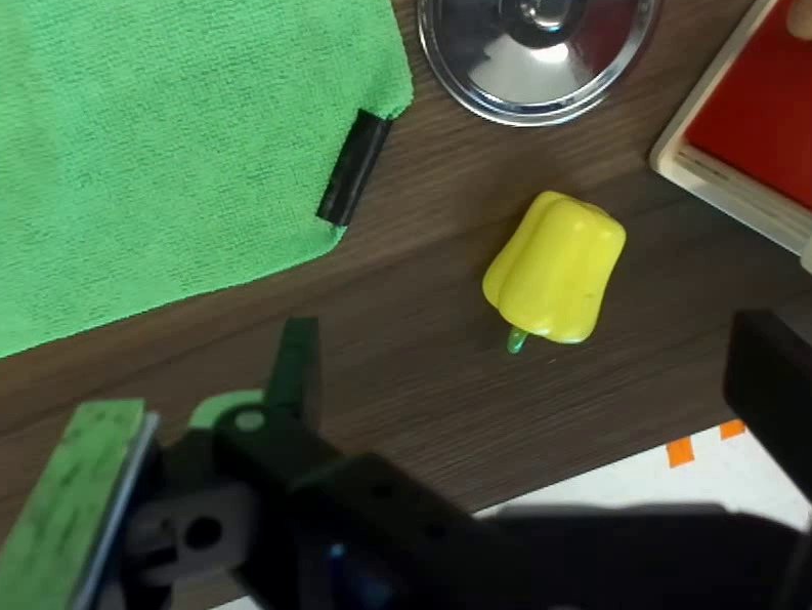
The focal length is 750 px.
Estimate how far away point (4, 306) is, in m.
0.308
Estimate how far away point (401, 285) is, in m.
0.339
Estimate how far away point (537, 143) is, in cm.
31.9
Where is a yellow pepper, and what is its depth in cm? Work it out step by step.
Position in the image: (548, 274)
Edges: (525, 338), (576, 200)
Size in the image = √((576 − 525)² + (338 − 200)²) = 147 px
True size ≈ 5.9 cm
Distance = focal length × true size / size in the image = 750 × 5.9 / 147 = 30.1 cm
